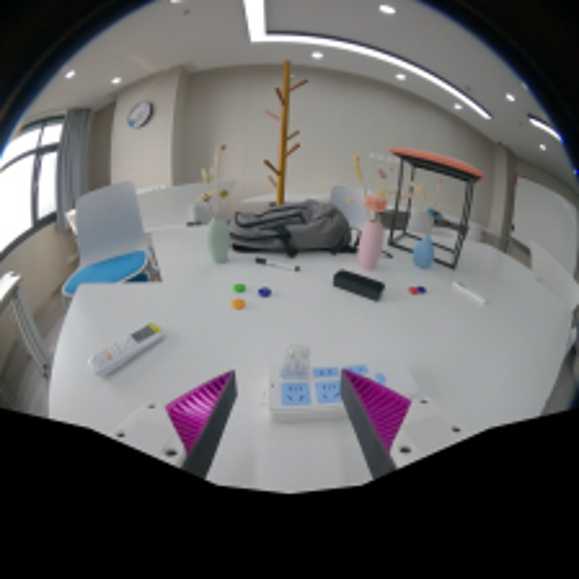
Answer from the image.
> I want to know how far the small white charger at (295, 363) is from the pink bottle at (376, 239).
About 52.3 centimeters apart.
> I want to know how far the white table at (135, 386) is from the rack at (469, 210).
About 116.6 centimeters apart.
> I want to know how far the blue chair at (109, 246) is from the white power strip at (311, 391).
About 118.3 centimeters apart.
> I want to know how far the white remote at (130, 339) is from pixel (355, 112).
About 322.2 centimeters apart.
> I want to know how far pixel (283, 298) is from pixel (368, 332).
About 21.1 centimeters apart.
> I want to know how far pixel (347, 417) is from pixel (355, 394).
About 18.8 centimeters apart.
> Camera distance of the white table at (135, 386)?
Approximately 26.8 centimeters.
> Estimate depth: the blue chair at (109, 246).
It's 87.1 centimeters away.
